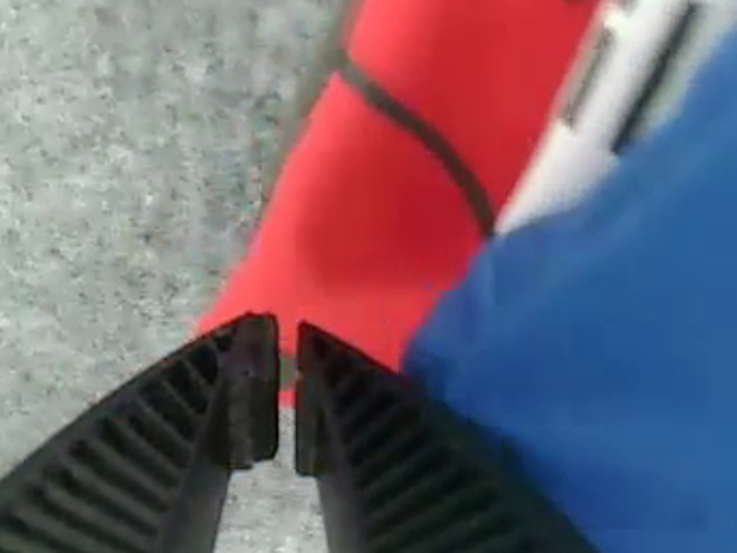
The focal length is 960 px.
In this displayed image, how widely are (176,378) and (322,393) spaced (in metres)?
0.02

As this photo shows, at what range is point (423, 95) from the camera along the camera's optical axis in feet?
0.38

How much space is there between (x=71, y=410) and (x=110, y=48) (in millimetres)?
94

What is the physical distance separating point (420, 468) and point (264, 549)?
150 millimetres

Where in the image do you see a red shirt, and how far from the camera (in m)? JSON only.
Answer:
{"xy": [502, 37], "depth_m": 0.109}

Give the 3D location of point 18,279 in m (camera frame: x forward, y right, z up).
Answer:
(0.198, -0.072, -0.001)

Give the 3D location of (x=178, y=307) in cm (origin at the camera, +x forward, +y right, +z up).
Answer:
(19.7, -3.9, -0.6)

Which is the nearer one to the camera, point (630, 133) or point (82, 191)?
point (630, 133)

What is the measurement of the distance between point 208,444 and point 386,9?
0.05 meters

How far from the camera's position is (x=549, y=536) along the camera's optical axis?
0.306 ft

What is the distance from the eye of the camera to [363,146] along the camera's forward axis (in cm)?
12.2

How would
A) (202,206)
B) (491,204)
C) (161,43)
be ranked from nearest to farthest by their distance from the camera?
1. (491,204)
2. (161,43)
3. (202,206)

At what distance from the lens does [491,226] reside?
127 mm

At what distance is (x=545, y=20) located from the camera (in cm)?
10.7

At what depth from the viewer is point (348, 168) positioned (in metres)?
0.12

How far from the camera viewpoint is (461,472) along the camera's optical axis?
10.2 centimetres

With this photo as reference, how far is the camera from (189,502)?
4.03 inches

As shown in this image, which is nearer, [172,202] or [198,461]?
[198,461]
